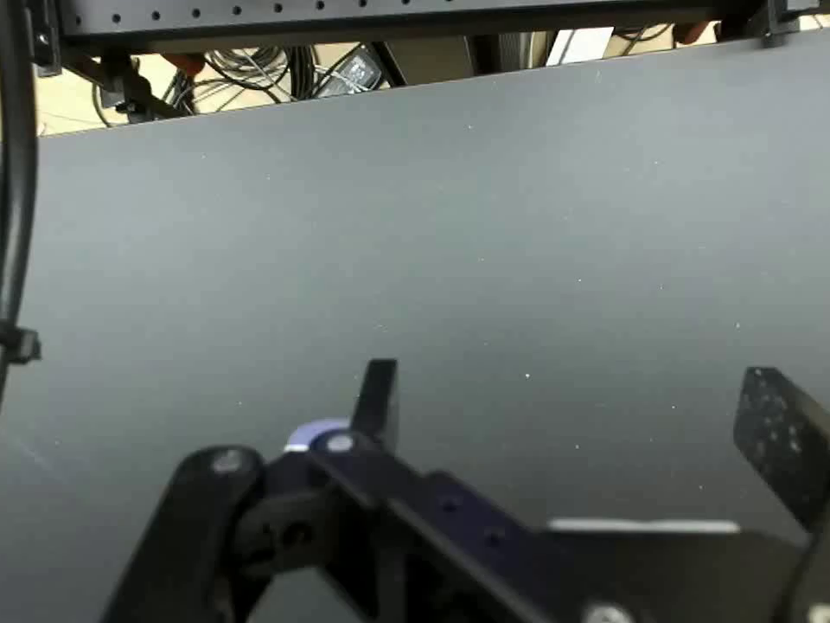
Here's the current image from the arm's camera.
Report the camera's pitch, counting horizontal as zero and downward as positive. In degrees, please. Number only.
81
